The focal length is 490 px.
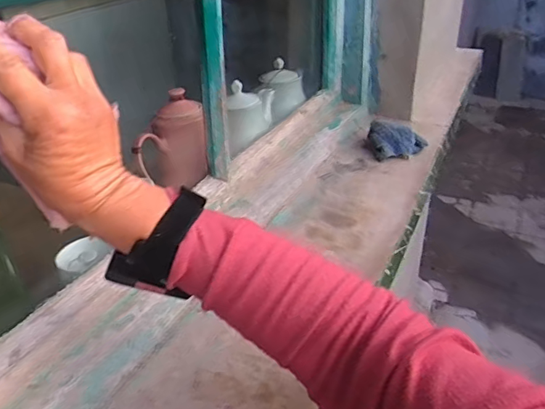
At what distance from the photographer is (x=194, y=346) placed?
499 millimetres

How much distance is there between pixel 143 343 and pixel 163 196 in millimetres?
208

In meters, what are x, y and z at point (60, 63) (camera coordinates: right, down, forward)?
(-0.137, -0.091, 0.308)

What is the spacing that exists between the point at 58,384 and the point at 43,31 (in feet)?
0.940

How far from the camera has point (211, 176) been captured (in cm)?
64.5

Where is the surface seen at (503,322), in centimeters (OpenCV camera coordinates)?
(99.2, 50.4, 213.9)

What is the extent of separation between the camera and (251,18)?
4.784 ft

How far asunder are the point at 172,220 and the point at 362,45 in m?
0.736

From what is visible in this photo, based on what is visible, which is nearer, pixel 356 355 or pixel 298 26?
pixel 356 355

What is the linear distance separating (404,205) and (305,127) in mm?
246

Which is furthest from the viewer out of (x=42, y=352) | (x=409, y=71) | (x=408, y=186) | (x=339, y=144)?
(x=409, y=71)

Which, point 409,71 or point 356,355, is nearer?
point 356,355

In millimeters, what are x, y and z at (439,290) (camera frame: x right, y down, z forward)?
(755, 384, 2231)

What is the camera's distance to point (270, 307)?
33.9cm

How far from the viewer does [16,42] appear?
1.024 ft

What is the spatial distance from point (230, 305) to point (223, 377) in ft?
0.525

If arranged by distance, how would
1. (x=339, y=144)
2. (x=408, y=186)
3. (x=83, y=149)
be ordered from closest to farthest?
(x=83, y=149) < (x=408, y=186) < (x=339, y=144)

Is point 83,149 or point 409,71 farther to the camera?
point 409,71

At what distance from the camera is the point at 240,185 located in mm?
687

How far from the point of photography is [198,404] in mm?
454

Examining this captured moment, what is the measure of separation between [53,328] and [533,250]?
8.801ft

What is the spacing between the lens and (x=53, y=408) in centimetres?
40.4

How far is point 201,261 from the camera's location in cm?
33.6
